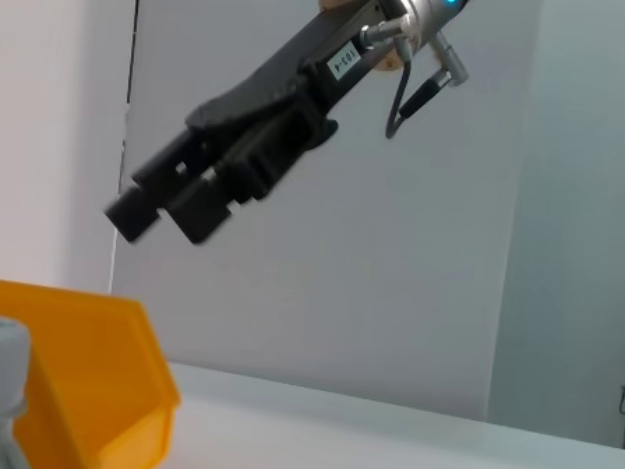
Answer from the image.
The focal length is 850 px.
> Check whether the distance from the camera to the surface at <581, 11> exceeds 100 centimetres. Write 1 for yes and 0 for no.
1
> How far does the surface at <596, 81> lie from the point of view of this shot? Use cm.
approx. 247.7 centimetres
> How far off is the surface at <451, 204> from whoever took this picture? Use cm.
approx. 84.1 centimetres
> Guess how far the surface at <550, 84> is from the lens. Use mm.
approx. 2505 millimetres
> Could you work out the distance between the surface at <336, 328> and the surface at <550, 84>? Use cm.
approx. 184.2 centimetres
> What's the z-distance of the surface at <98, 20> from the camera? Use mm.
approx. 817 millimetres
